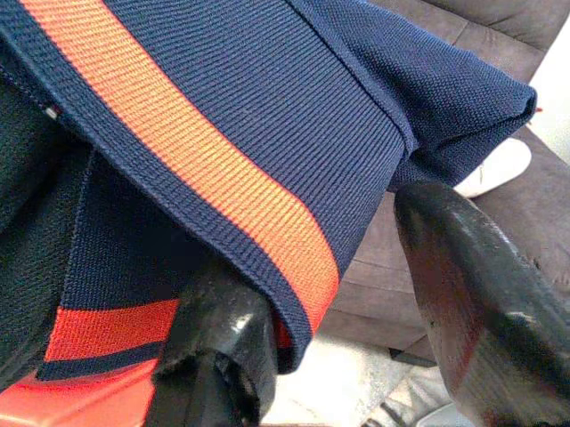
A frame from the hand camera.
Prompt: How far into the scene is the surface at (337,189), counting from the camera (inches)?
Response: 3.3 in

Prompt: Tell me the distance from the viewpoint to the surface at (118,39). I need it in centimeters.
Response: 6.7 cm

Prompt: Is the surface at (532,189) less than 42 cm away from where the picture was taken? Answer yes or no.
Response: No

